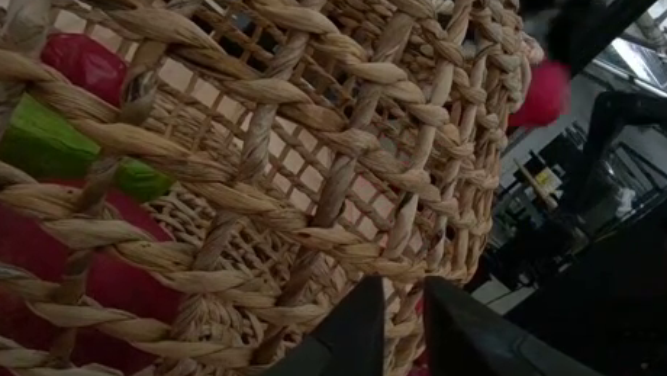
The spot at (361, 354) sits 67 mm from the camera.
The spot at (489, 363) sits 64 mm from the camera.
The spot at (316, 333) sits 73 mm from the camera.
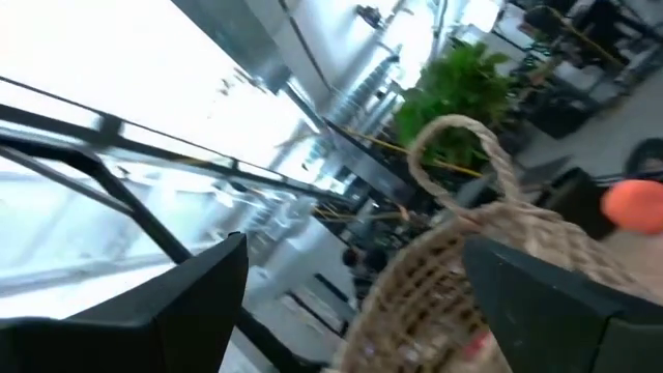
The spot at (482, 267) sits 94 mm from the camera.
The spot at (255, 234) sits 5424 mm from the camera.
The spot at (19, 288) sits 2729 mm from the camera.
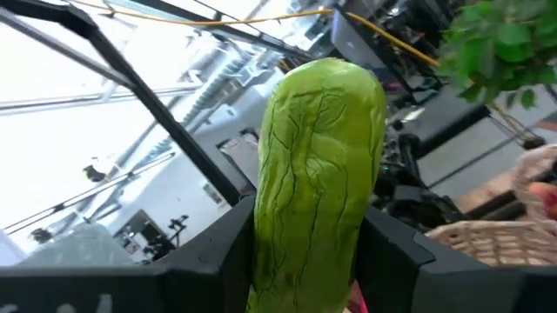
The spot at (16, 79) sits 2471 mm from the camera.
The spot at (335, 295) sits 88 mm from the camera.
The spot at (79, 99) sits 3165 mm from the camera.
